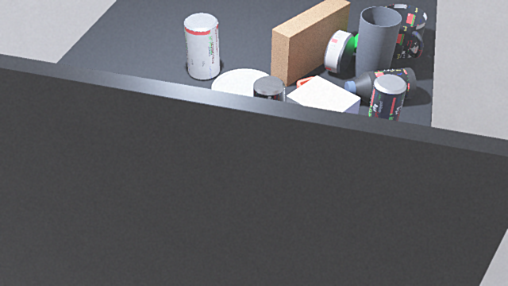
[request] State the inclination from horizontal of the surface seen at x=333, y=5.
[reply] About 1°
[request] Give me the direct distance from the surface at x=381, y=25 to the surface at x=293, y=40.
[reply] About 20 cm
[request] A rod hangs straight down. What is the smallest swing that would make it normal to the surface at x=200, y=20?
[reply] About 0°
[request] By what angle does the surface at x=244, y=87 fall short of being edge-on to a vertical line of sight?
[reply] About 90°
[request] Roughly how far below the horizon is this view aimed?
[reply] About 42°
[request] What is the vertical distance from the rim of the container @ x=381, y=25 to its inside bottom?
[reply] About 13 cm
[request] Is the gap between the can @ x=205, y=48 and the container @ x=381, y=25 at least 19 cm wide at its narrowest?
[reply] Yes
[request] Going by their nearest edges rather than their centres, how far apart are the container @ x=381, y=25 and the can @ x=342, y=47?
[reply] About 1 cm
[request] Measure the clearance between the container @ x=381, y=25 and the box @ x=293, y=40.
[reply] About 6 cm
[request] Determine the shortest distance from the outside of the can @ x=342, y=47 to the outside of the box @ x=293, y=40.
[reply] About 1 cm
